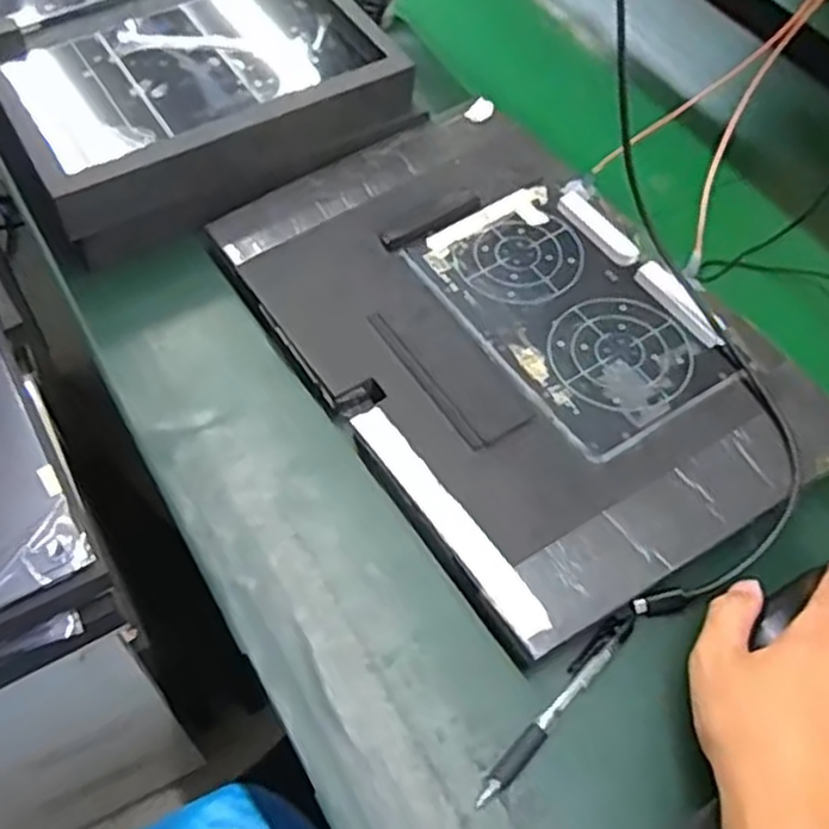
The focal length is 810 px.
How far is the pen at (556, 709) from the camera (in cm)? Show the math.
Opposite edges: (633, 609), (476, 809)
Real span across the line of sight ≈ 14.1 cm
Span in the image = √((633 − 476)² + (809 − 609)²) = 254 px
Distance = focal length × real span / span in the image = 810 × 14.1 / 254 = 45.0 cm
